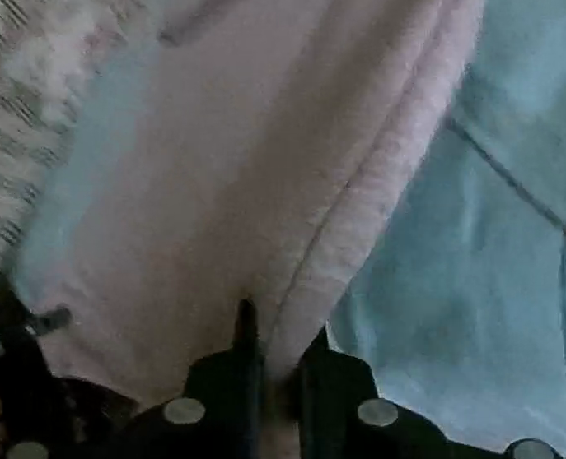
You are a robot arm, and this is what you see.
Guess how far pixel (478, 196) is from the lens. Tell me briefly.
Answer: Pixel (478, 196) is at a depth of 13.3 cm.
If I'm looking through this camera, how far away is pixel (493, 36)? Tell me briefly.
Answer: Pixel (493, 36) sits 14.6 cm from the camera.
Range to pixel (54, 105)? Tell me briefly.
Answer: Along the camera's viewing axis, pixel (54, 105) is 81.8 cm out.
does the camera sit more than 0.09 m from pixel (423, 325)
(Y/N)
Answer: Y
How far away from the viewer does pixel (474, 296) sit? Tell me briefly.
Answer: The estimated depth of pixel (474, 296) from the camera is 12.4 cm.
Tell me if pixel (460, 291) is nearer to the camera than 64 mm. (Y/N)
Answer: N
